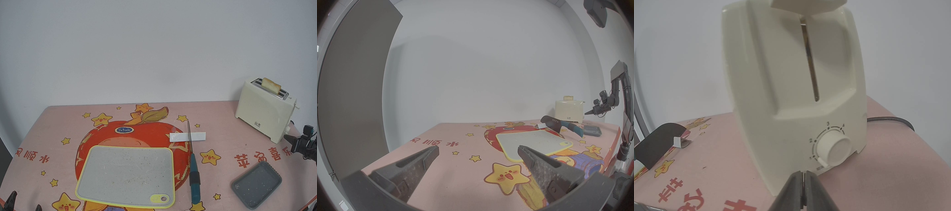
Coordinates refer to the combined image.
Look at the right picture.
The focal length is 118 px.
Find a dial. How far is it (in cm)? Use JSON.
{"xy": [833, 150], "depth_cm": 8.7}
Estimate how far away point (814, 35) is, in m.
0.08
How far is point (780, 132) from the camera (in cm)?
8.0
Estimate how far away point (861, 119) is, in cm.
11.9
